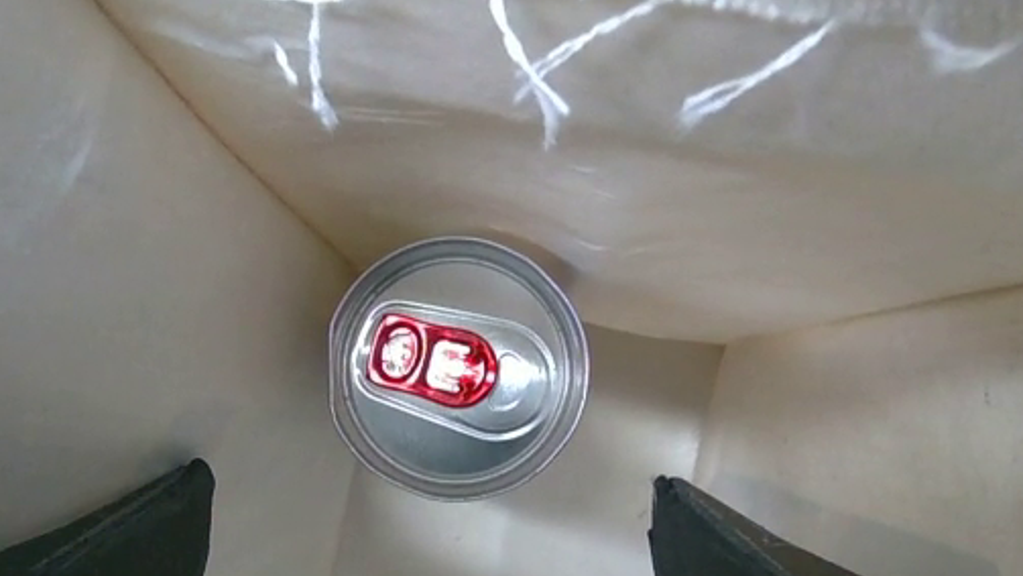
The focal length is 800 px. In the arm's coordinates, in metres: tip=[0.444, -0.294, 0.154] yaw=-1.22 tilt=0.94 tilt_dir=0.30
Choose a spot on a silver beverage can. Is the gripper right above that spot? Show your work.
Silver beverage can: pixel (456, 344)
Where the gripper would land: (428, 488)
Gap right in the picture: about 0.005 m
Gap up in the picture: about 0.028 m
Picture right, in the arm's axes = (cos(yaw), sin(yaw)) = (cos(-1.22), sin(-1.22)) = (0.344, -0.939)
Picture up, in the arm's axes = (-sin(yaw), cos(yaw)) = (0.939, 0.344)
Move = gap right * picture right + gap up * picture up = 0.005 * (0.344, -0.939) + 0.028 * (0.939, 0.344) = (0.028, 0.005) m
Goal = tip + move = (0.444, -0.294) + (0.028, 0.005) = (0.472, -0.289) m
Length of the move = sqrt(0.028^2 + 0.005^2) = 0.028 m
Lined up (within 0.02 m)? 0.028 >= 0.02, so no
